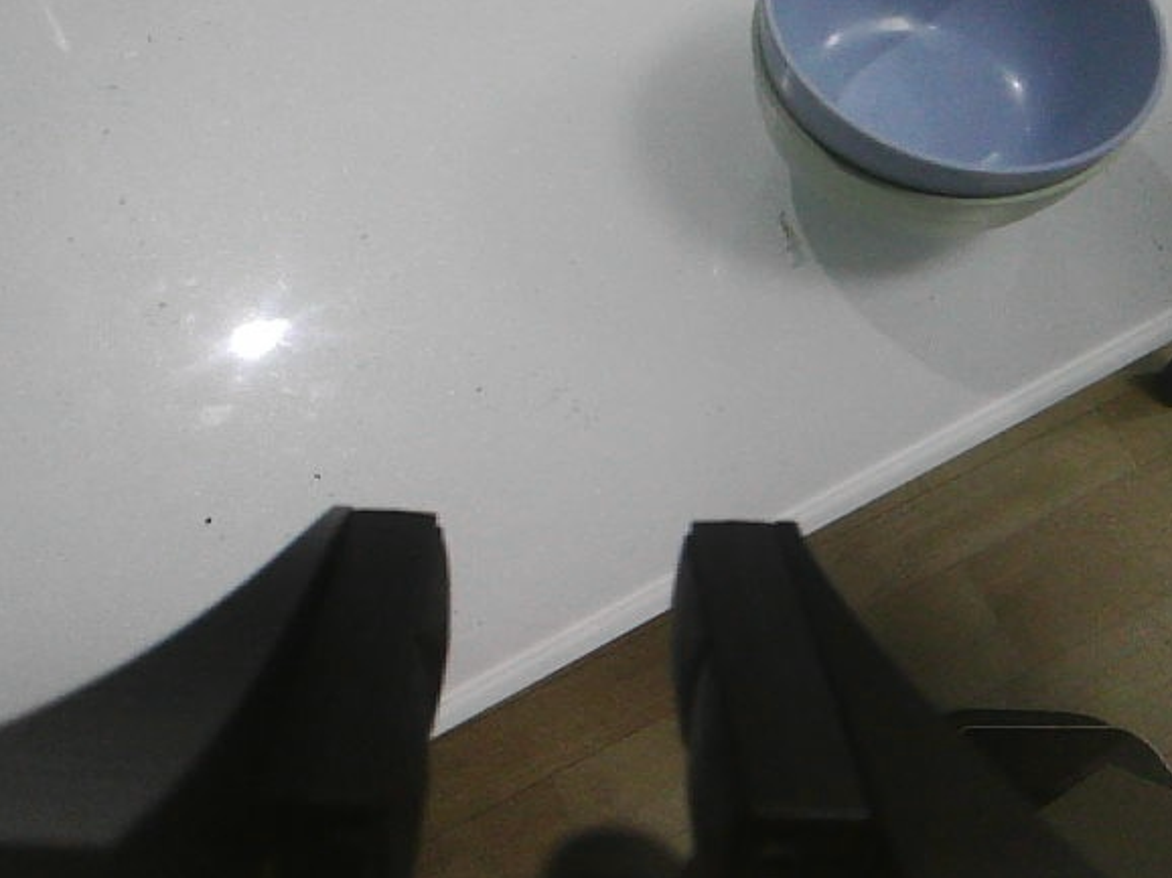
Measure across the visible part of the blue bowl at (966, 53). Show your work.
Actual span ~ 13.0 cm
Edges: (763, 54), (1162, 54)
Apparent span = 1162 - 763 = 399 px
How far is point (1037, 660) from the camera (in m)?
1.029
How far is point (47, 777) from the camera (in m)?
0.066
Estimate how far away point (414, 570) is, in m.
0.102
